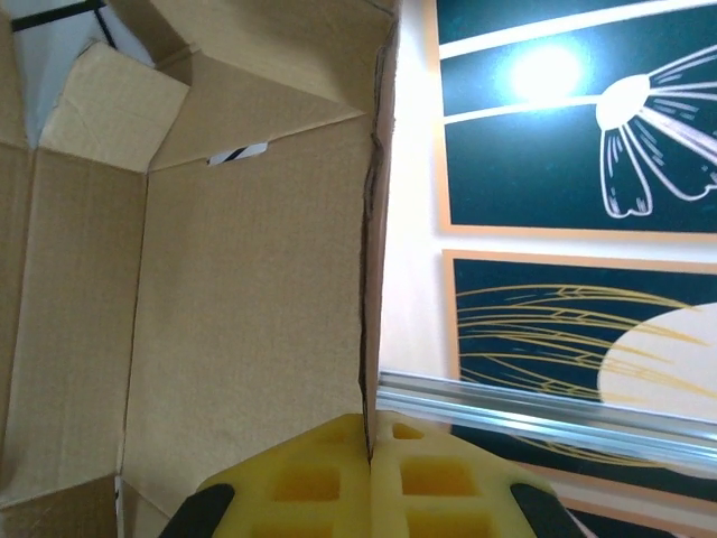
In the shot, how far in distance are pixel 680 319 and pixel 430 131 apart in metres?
0.310

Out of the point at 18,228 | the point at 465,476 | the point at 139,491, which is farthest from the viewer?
the point at 139,491

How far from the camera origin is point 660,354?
18.41 inches

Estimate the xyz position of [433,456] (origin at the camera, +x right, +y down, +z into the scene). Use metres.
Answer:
(0.012, 0.029, 0.071)

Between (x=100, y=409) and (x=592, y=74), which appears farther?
(x=592, y=74)

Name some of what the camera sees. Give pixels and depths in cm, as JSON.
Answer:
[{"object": "paper box", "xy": [247, 291], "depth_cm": 16.7}]

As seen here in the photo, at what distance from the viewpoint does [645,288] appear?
16.65 inches

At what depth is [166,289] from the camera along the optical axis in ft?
0.657

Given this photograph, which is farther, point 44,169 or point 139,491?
point 139,491

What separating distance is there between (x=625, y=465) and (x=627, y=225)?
12.40 inches

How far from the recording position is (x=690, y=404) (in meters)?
0.498

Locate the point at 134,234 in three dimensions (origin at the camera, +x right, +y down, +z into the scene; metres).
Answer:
(-0.109, -0.019, 0.215)

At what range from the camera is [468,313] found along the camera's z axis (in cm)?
51.8

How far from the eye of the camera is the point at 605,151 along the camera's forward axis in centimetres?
35.6

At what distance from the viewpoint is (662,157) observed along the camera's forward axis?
345 millimetres

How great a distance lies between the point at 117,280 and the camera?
0.687 ft

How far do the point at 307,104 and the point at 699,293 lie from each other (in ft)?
1.408

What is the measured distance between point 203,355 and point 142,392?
0.167ft
